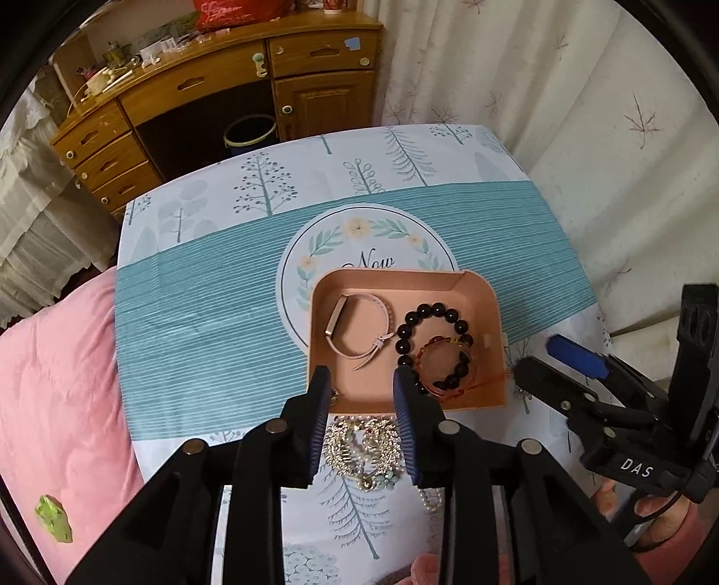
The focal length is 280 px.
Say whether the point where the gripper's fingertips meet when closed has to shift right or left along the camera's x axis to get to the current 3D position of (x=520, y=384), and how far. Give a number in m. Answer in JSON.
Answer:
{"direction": "right", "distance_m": 0.091}

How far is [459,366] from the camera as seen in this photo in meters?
0.258

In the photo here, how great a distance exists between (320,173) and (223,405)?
11.96 inches

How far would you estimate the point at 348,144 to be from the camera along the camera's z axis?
361 mm

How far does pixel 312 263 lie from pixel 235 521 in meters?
0.270

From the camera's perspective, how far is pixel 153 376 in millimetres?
243

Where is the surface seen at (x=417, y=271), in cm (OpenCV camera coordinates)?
(5.4, -3.1, 24.9)

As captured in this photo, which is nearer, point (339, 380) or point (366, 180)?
point (339, 380)

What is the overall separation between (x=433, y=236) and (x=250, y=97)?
835 millimetres

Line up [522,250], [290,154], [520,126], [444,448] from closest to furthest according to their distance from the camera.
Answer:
1. [444,448]
2. [522,250]
3. [290,154]
4. [520,126]

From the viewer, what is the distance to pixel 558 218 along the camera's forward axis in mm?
353

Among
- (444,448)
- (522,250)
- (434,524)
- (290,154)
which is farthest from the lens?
(290,154)

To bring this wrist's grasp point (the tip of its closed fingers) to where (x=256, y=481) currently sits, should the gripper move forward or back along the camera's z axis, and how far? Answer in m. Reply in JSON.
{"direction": "back", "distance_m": 0.072}

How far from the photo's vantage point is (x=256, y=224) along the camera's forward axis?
30.8 cm

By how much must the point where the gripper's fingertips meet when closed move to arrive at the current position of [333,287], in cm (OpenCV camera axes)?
(-2.3, -5.2, 13.0)

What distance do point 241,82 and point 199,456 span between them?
3.077ft

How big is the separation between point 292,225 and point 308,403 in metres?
0.257

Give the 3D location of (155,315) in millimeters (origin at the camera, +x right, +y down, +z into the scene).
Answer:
(-240, 12, 264)

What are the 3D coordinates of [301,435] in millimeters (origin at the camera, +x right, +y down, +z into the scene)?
(-18, 42, 82)

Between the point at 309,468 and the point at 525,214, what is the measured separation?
423 millimetres

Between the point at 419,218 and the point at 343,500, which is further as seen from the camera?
the point at 419,218

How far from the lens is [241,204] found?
12.46 inches

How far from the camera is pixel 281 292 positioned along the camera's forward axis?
28.4 cm

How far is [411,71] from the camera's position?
516 millimetres

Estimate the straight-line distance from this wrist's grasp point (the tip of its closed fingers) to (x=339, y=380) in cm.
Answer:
13.3

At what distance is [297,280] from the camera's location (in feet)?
0.948

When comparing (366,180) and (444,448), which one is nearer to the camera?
(444,448)
